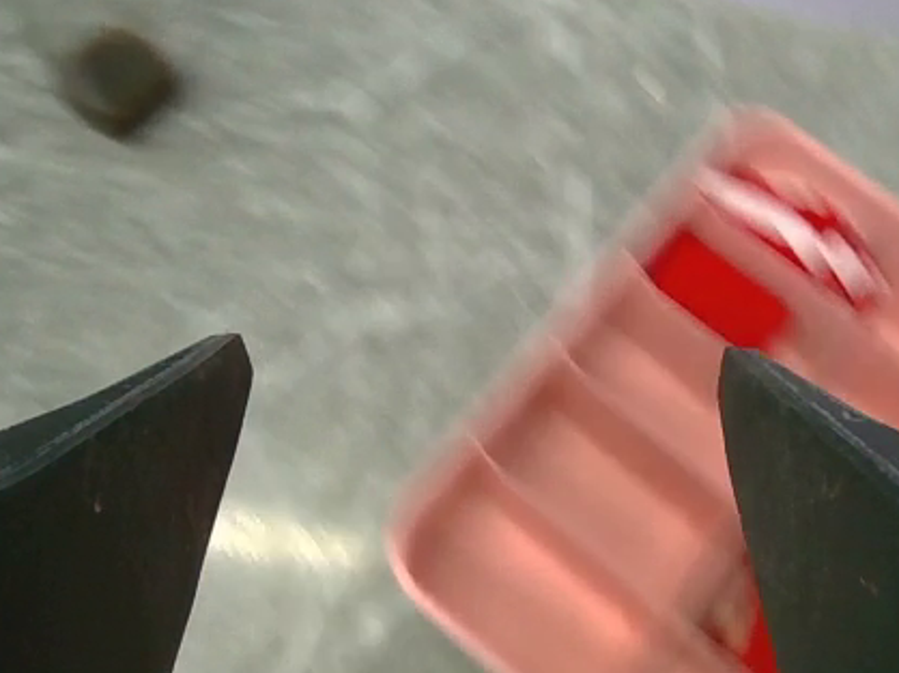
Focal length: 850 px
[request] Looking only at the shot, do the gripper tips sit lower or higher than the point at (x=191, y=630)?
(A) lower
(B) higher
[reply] (B) higher
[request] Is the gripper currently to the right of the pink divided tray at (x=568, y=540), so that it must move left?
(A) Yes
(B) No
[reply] (B) No
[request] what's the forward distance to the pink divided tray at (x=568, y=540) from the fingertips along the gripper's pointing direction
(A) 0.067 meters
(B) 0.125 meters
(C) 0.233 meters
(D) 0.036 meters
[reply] (A) 0.067 meters
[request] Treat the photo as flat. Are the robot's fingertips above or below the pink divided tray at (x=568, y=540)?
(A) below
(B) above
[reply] (B) above
